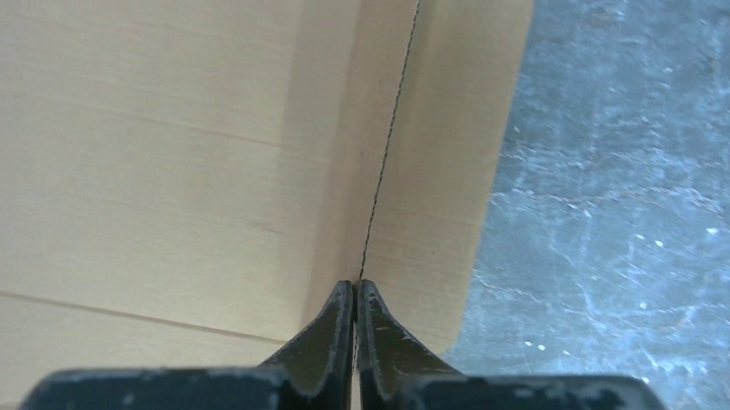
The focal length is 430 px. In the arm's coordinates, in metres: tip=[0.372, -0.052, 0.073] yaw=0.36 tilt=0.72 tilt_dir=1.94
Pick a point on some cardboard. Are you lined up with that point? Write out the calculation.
Cardboard: at (164, 128)
Spot straight below the gripper: (357, 260)
Gap right in the picture: about -0.084 m
Gap up in the picture: about 0.060 m
Picture right, in the arm's axes = (cos(yaw), sin(yaw)) = (cos(0.36), sin(0.36)) = (0.936, 0.352)
Picture up, in the arm's axes = (-sin(yaw), cos(yaw)) = (-0.352, 0.936)
Move = gap right * picture right + gap up * picture up = -0.084 * (0.936, 0.352) + 0.060 * (-0.352, 0.936) = (-0.100, 0.027) m
Goal = tip + move = (0.372, -0.052) + (-0.100, 0.027) = (0.272, -0.025) m
Distance to move = sqrt((-0.100)^2 + 0.027^2) = 0.104 m
Lined up (within 0.02 m)? 0.104 >= 0.02, so no
